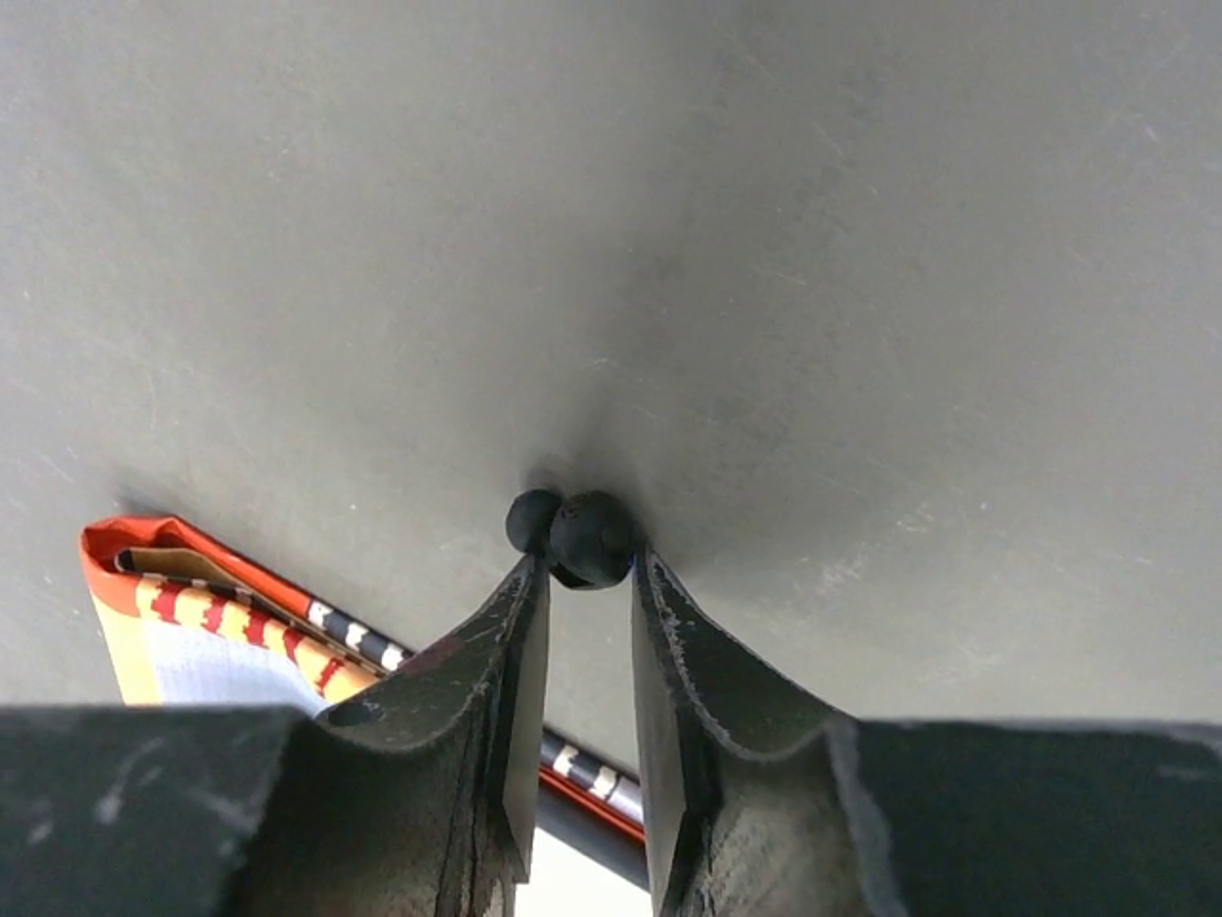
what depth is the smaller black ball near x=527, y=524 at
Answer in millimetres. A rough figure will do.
approximately 150 mm

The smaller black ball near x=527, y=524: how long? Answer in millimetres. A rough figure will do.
approximately 13 mm

